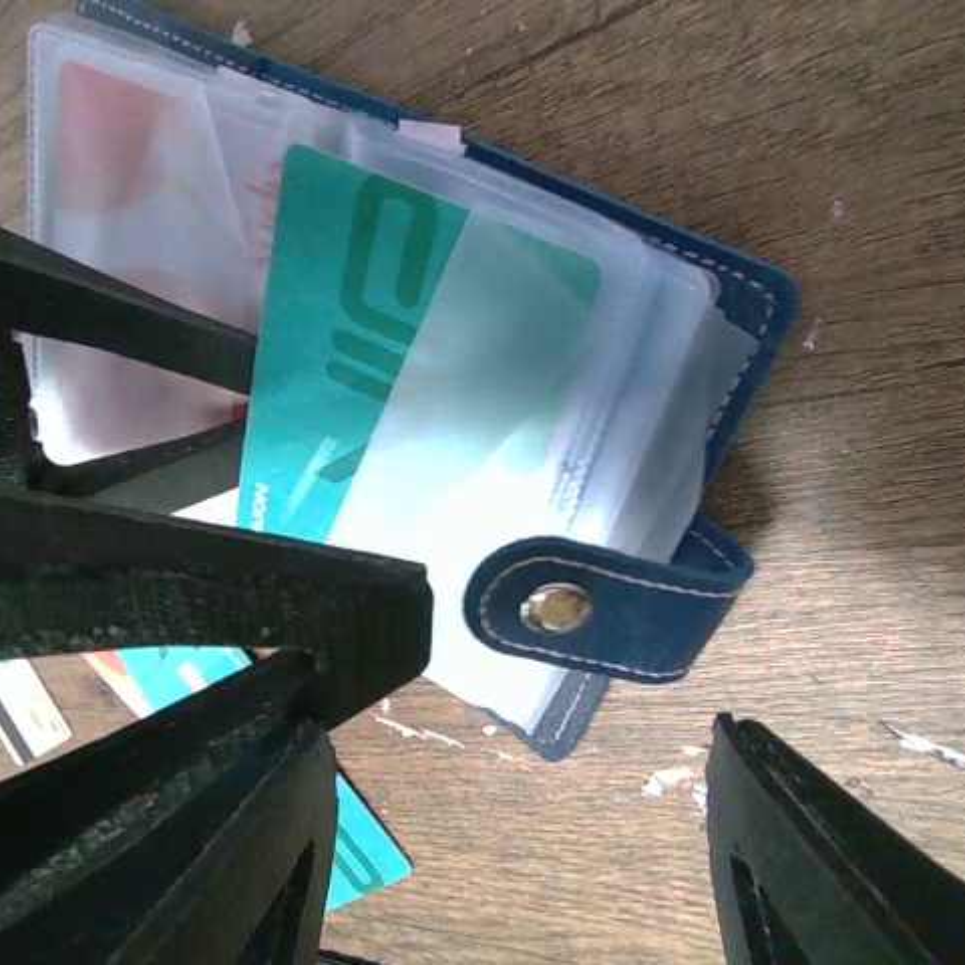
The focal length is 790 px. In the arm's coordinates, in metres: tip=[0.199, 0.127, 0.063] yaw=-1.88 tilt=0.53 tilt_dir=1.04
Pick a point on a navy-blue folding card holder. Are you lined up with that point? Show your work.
Navy-blue folding card holder: at (658, 612)
Going straight down, the gripper lands at: (607, 667)
Offset right in the picture ≈ 0.005 m
Offset up in the picture ≈ 0.009 m
Picture right, in the arm's axes = (cos(yaw), sin(yaw)) = (cos(-1.88), sin(-1.88)) = (-0.304, -0.953)
Picture up, in the arm's axes = (-sin(yaw), cos(yaw)) = (0.953, -0.304)
Move = offset right × picture right + offset up × picture up = 0.005 × (-0.304, -0.953) + 0.009 × (0.953, -0.304) = (0.007, -0.008) m
New position = tip + move = (0.199, 0.127) + (0.007, -0.008) = (0.206, 0.119) m
Distance to move = √(0.007² + (-0.008)²) = 0.011 m
Lined up (within 0.02 m)? 0.011 < 0.02, so yes
